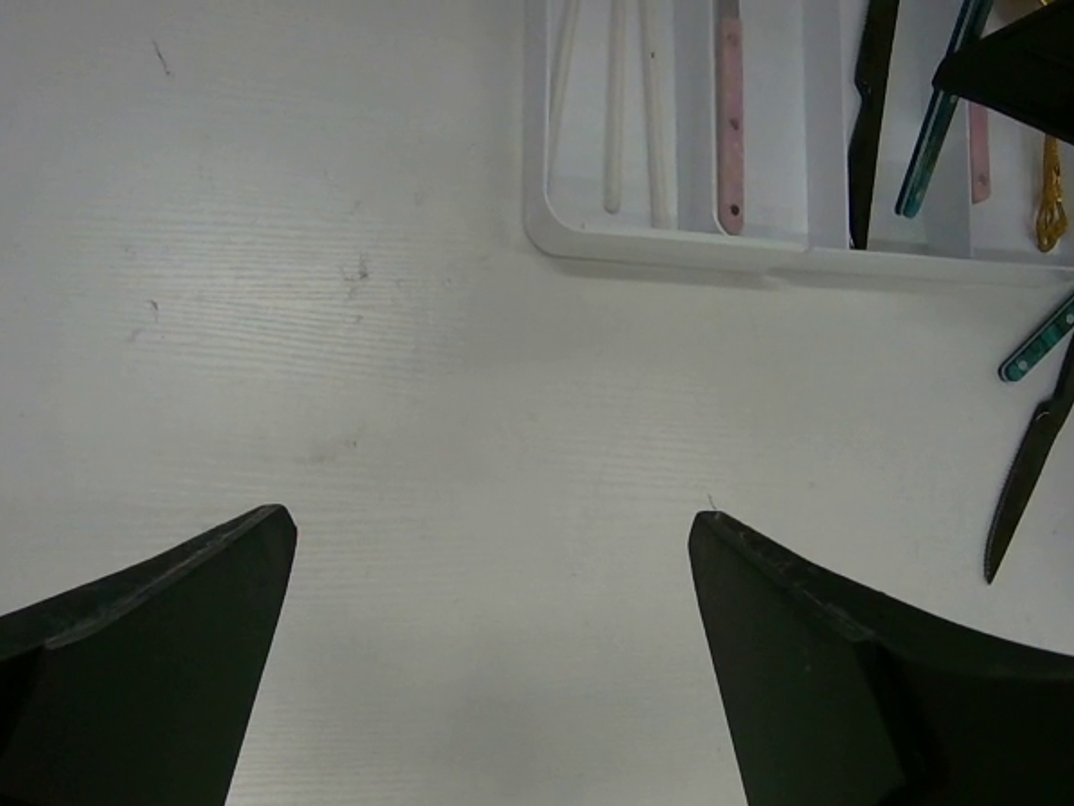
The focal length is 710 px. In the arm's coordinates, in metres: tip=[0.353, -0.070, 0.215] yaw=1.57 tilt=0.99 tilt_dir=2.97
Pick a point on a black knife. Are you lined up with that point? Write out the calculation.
Black knife: pixel (1051, 414)
Where the gripper would land if it went straight down: (404, 509)
Offset right in the image ≈ 0.390 m
Offset up in the image ≈ 0.058 m
Image right, in the arm's axes = (cos(yaw), sin(yaw)) = (cos(1.57), sin(1.57)) = (0.001, 1.000)
Image up, in the arm's axes = (-sin(yaw), cos(yaw)) = (-1.000, 0.001)
Move = offset right × image right + offset up × image up = 0.390 × (0.001, 1.000) + 0.058 × (-1.000, 0.001) = (-0.058, 0.390) m
New position = tip + move = (0.353, -0.070) + (-0.058, 0.390) = (0.295, 0.320) m
Distance to move = √((-0.058)² + 0.390²) = 0.394 m
Lined up (within 0.02 m)? 0.394 ≥ 0.02, so no
